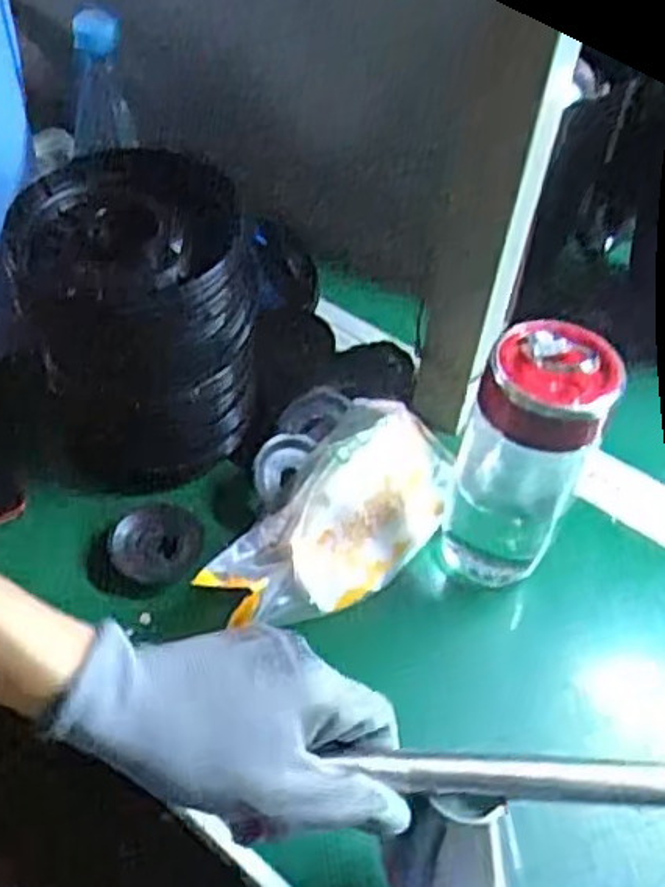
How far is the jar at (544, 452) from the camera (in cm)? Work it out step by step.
Edges: (577, 324), (467, 580)
Actual size ≈ 16.6 cm
Size in pixels = √((577 - 467)² + (580 - 324)²) = 279 px
Focal length ≈ 890 px
Distance = focal length × actual size / size in pixels = 890 × 16.6 / 279 = 53.0 cm
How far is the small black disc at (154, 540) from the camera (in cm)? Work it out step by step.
Edges: (106, 544), (202, 544)
Actual size ≈ 6.4 cm
Size in pixels = 202 - 106 = 96 px
Distance = focal length × actual size / size in pixels = 890 × 6.4 / 96 = 59.3 cm
